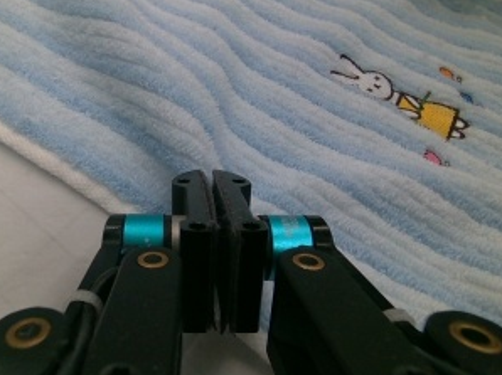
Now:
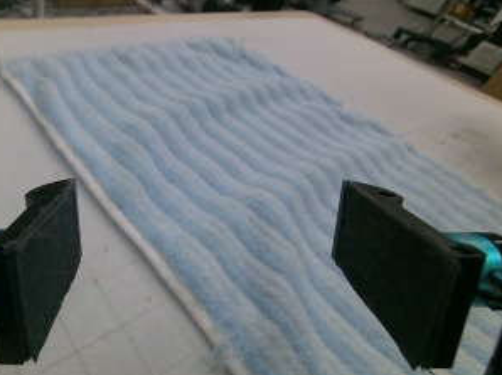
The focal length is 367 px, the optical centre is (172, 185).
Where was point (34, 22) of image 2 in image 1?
out of view
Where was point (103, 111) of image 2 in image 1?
out of view
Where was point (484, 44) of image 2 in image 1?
out of view
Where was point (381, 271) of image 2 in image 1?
on the gripper
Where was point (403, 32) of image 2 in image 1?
out of view
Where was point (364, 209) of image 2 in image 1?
on the gripper
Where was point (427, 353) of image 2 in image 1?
on the gripper
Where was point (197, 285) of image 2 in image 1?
out of view
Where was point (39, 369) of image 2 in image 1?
out of view
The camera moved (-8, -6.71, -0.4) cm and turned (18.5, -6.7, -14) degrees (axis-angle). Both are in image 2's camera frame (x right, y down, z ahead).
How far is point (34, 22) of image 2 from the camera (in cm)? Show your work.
Same point in image 1: out of view, so can't triangulate
Depth ≈ 35.0 cm
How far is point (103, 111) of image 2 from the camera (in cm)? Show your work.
Same point in image 1: out of view, so can't triangulate
Depth ≈ 25.9 cm
